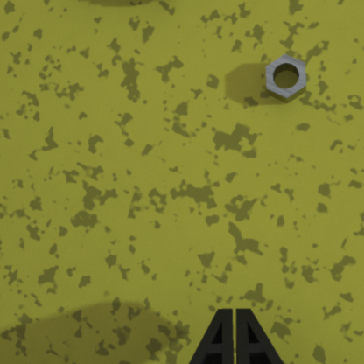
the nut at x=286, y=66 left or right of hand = right
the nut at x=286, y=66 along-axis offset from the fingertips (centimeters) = 6
